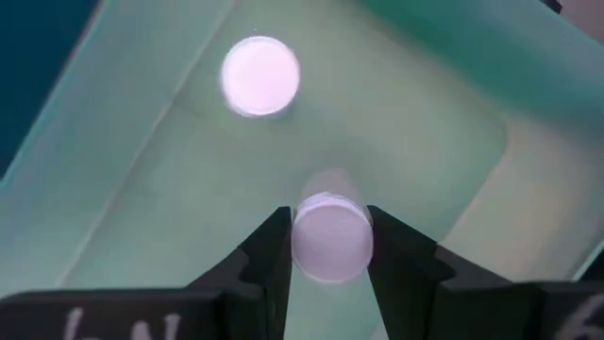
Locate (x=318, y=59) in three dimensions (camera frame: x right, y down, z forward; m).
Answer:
(0.008, -0.055, 0.151)

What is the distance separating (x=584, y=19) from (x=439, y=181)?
0.102m

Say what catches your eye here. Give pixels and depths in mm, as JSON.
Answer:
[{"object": "small white-capped bottle", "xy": [329, 235], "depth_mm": 93}, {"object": "white cap", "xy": [301, 247], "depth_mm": 94}]

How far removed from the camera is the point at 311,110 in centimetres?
15.4

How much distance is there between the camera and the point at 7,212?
163mm

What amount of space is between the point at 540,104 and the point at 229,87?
0.150 m

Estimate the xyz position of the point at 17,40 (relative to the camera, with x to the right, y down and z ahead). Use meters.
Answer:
(-0.117, -0.054, 0.125)

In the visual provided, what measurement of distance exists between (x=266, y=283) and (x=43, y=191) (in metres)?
0.165

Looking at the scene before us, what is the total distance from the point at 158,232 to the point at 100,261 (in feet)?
0.120

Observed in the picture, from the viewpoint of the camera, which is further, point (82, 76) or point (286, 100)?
point (82, 76)

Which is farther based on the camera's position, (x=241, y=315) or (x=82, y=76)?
(x=82, y=76)

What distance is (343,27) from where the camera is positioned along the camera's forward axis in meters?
0.149

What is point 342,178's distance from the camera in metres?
0.157

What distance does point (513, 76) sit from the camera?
14.4 centimetres

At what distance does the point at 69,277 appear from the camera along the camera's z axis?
0.543 feet

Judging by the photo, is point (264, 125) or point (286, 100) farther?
point (264, 125)

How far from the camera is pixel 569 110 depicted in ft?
0.483

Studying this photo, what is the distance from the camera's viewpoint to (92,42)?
0.152 m
